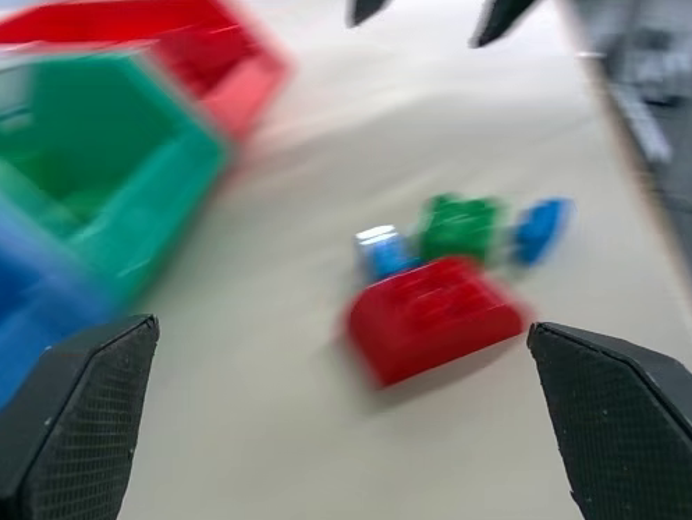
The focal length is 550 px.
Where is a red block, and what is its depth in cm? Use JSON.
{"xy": [435, 314], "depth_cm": 19.4}
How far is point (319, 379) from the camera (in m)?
0.215
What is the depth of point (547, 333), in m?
0.095
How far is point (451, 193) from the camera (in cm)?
29.9
